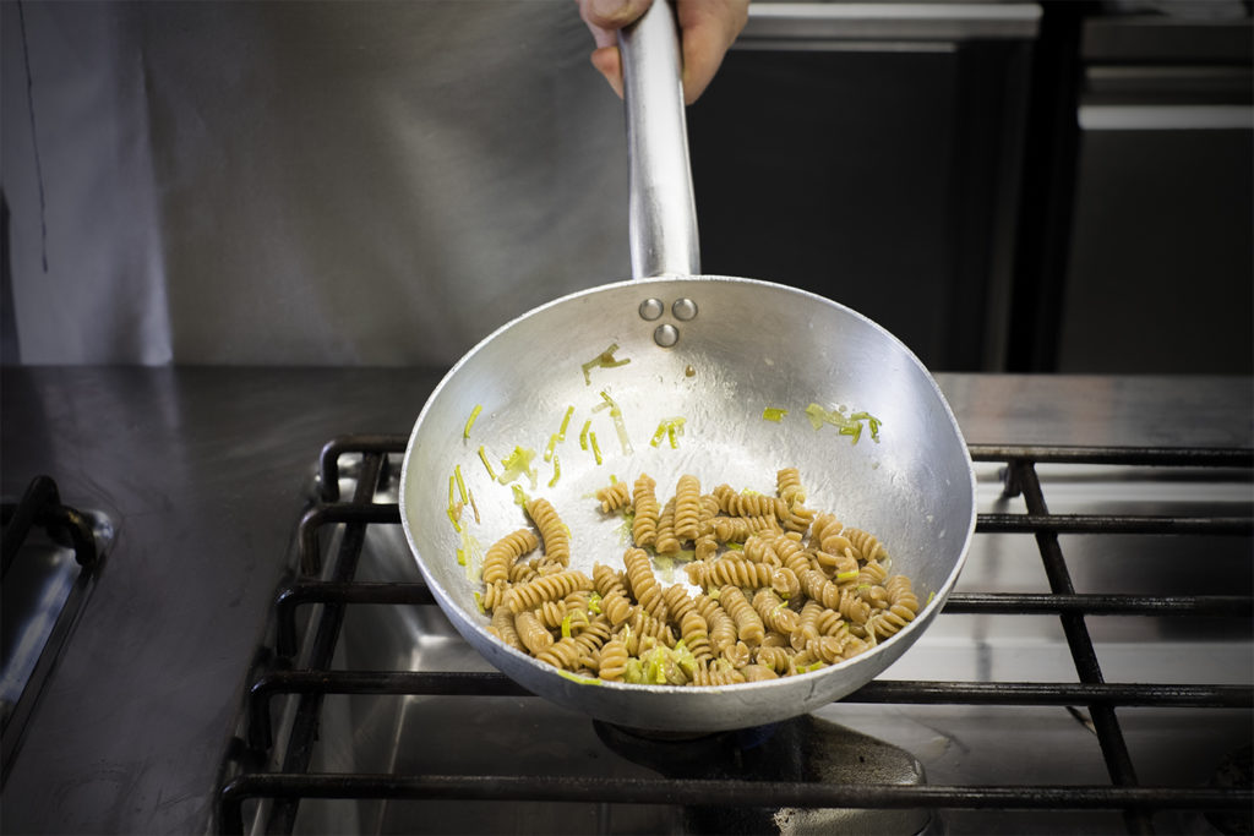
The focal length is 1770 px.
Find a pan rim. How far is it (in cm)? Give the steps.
Pixel: (694, 689)
Opposite edges: (399, 488), (965, 544)
Size in pixels = √((965 − 399)² + (544 − 488)²) = 569 px
Actual size ≈ 28.0 cm
Depth = focal length × actual size ÷ size in pixels = 1770 × 28.0 ÷ 569 = 87.1 cm
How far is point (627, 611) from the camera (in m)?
0.956
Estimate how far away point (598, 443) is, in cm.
109.8
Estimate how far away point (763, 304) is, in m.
1.081
